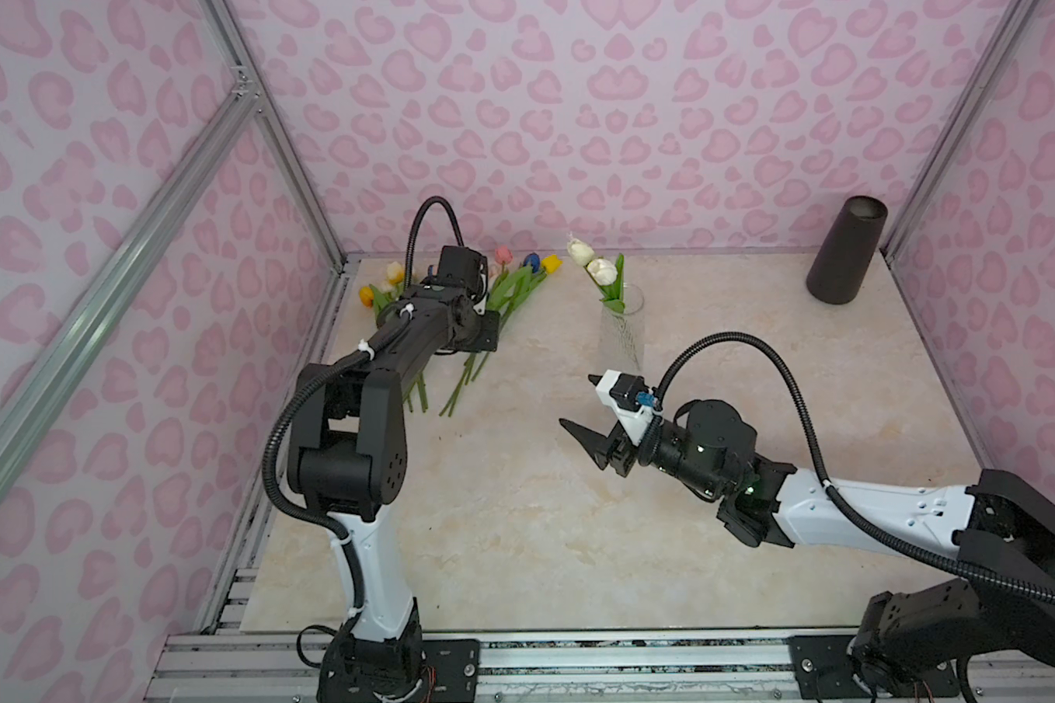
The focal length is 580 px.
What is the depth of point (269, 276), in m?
1.02
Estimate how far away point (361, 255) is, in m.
1.26
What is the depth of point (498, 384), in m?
1.03
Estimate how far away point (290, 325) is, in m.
1.10
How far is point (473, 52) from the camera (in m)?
0.94
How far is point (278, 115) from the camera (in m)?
0.99
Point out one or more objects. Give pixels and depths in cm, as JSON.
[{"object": "black tapered vase", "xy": [843, 259], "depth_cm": 107.9}, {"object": "diagonal aluminium frame bar", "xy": [165, 200], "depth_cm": 74.6}, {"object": "yellow tulip", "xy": [548, 266], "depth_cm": 117.7}]
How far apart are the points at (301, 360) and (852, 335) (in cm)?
105.4
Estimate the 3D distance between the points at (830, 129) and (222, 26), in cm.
100.3
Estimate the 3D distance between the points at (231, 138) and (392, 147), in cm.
26.8
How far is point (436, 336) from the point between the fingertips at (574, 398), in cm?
19.2
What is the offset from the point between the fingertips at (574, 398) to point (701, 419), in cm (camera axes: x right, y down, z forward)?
13.4, -0.1, -14.2
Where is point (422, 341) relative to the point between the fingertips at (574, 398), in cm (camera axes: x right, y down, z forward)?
-16.8, -8.0, -9.7
